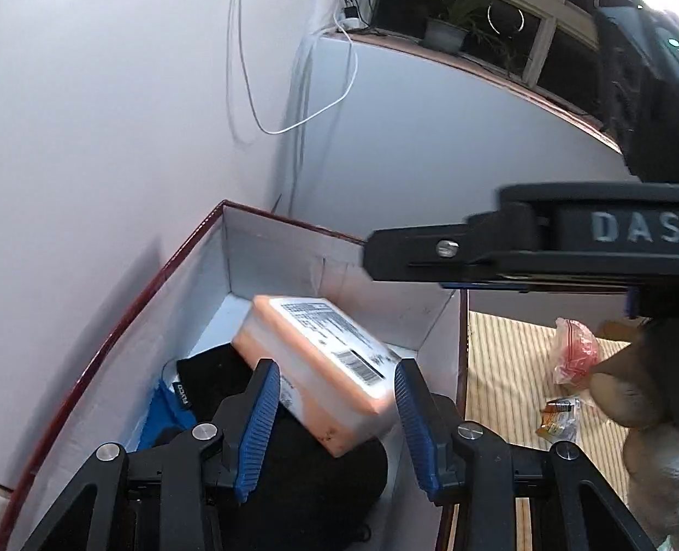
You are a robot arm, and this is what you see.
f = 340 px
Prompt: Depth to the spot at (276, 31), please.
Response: ~324 mm

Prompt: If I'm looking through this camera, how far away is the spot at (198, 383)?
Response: ~221 mm

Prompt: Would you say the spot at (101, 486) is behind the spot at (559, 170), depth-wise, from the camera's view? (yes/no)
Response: No

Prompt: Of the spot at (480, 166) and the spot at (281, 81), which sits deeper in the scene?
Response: The spot at (480, 166)

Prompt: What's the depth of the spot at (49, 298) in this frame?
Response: ~124 mm

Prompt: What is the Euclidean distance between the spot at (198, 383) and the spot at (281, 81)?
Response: ~408 mm

